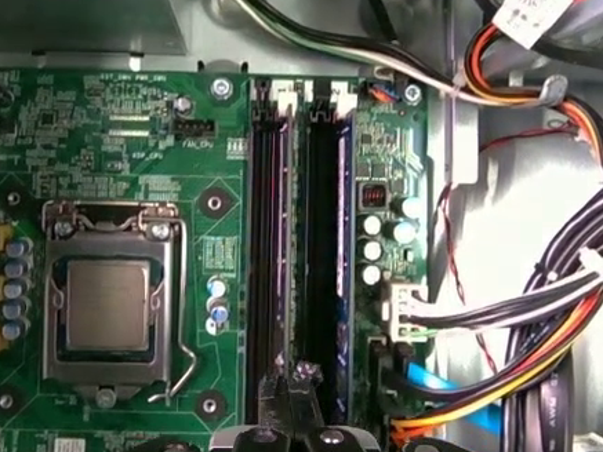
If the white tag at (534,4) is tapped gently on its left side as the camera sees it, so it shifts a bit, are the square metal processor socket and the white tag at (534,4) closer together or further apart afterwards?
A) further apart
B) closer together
A)
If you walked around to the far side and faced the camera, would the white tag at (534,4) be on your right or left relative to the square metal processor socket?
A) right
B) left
B)
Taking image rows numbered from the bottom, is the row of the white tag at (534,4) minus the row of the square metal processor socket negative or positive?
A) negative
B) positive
B)
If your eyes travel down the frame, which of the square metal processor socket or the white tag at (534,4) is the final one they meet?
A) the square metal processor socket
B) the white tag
A)
